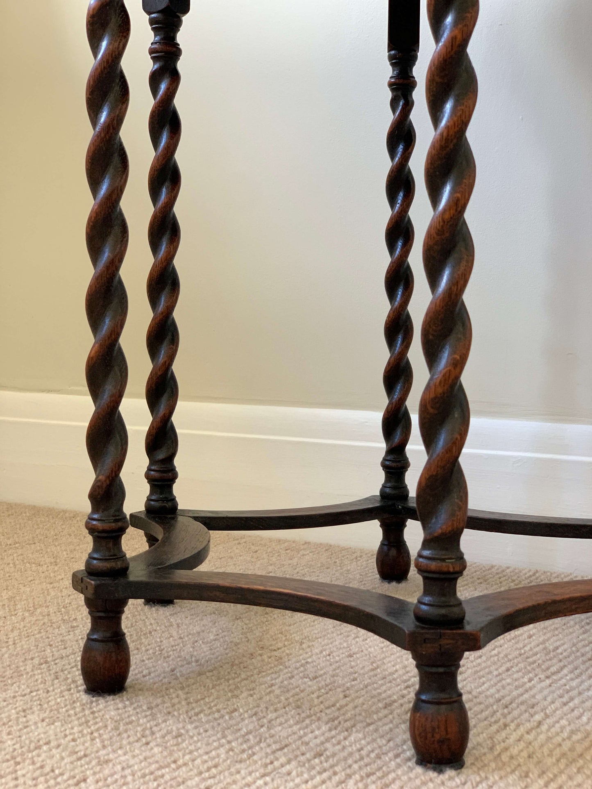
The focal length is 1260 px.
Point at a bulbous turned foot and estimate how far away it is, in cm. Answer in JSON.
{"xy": [439, 714], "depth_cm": 94.9}
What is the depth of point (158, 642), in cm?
121.5
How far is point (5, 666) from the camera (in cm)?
114.5
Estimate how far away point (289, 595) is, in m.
1.040
